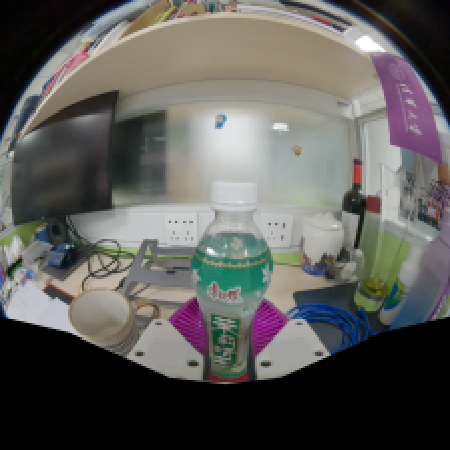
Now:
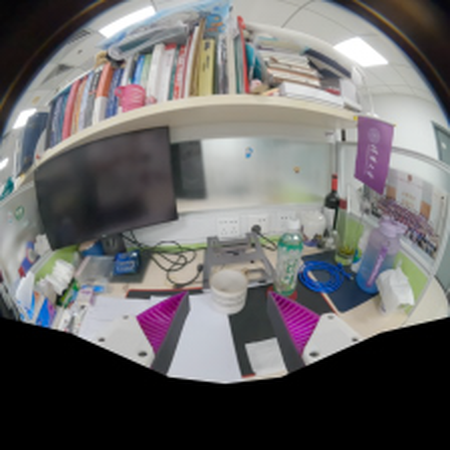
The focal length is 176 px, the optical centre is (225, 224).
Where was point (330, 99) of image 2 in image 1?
[316, 22]
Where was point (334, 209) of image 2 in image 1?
[357, 215]
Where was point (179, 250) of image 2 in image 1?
[117, 253]
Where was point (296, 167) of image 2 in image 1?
[296, 146]
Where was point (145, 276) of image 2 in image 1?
[70, 275]
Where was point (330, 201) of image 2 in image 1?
[351, 202]
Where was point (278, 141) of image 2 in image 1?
[266, 107]
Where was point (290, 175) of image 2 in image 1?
[287, 158]
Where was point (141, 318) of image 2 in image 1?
on the gripper
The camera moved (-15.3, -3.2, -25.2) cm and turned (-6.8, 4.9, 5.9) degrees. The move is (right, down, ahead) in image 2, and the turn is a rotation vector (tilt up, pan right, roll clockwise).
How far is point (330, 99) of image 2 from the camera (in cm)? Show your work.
Match in image 1: (316, 22)
Lens distortion: too large to triangulate
Estimated depth ~ 28.6 cm
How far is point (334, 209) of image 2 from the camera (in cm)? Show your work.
Match in image 1: (357, 215)
Lens distortion: too large to triangulate
Estimated depth ~ 59.1 cm
